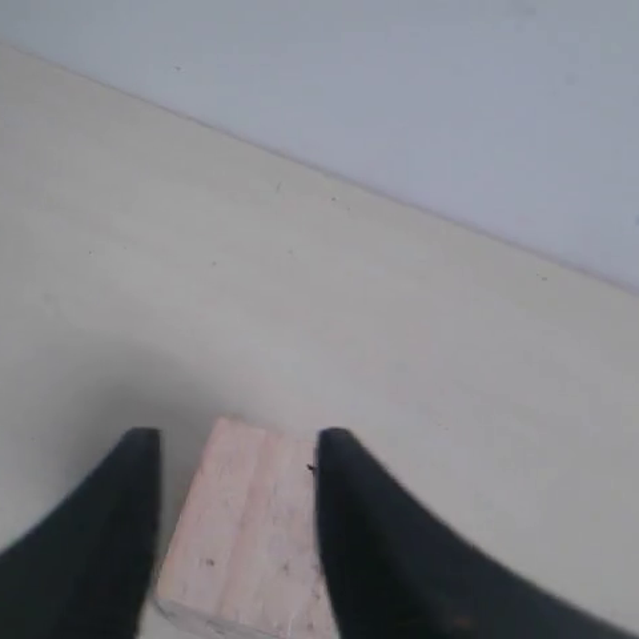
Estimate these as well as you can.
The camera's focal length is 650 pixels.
Need the vertical delta between the gripper's pointing axis and the second-largest cube at (252,527) in tool coordinates. I need it in cm. No need to be exact. Number only. Positive means down. Answer: 7
Determine the axial distance between the fingertips and the second-largest cube at (252,527). I need it in cm. No need to be exact. Number only. Answer: 7
